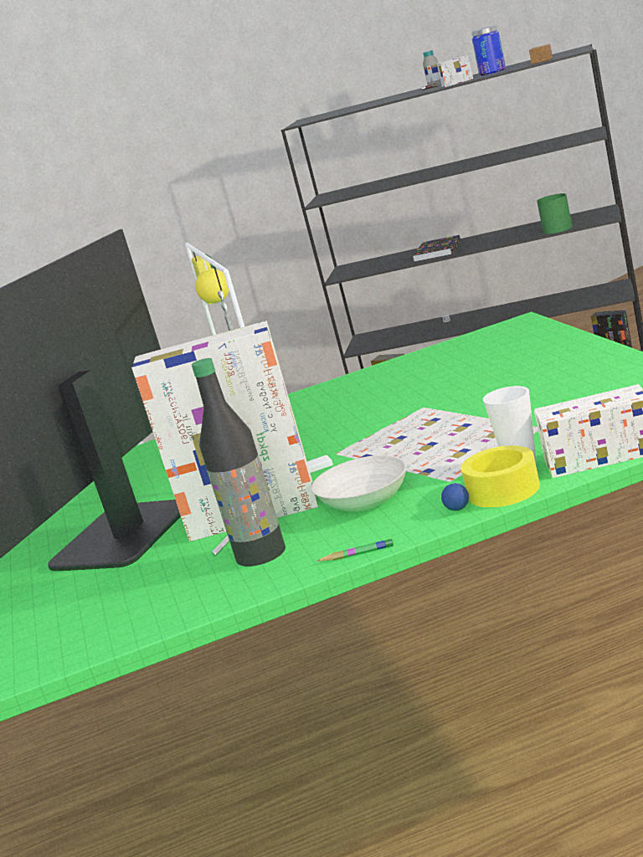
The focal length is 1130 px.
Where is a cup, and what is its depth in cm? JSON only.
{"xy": [511, 417], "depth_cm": 165.0}
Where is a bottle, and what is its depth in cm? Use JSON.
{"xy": [236, 475], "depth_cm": 156.9}
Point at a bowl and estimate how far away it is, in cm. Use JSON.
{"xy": [361, 482], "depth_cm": 177.0}
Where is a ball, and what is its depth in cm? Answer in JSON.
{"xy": [211, 285], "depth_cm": 198.4}
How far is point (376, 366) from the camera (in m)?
2.372
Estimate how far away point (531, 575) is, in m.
2.863
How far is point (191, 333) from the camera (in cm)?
404.9
